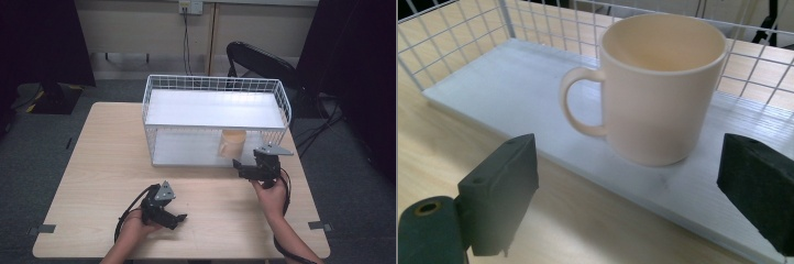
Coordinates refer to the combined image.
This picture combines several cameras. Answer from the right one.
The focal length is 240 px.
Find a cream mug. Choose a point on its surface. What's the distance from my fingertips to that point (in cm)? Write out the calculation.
Where the fingertips would meet: at (625, 145), depth ≈ 11.2 cm
Cream mug: at (659, 94), depth ≈ 13.9 cm
Forward = object depth − fingertip depth = 13.9 − 11.2 = 2.7 cm
Right of the fingertips ≈ 2.2 cm
Down from the fingertips ≈ -2.8 cm
Total distance = √(forward² + right² + down²) = √(2.7² + 2.2² + (-2.8)²) = 4.5 cm
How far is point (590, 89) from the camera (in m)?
0.271
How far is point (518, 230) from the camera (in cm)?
18.2
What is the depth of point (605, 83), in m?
0.158
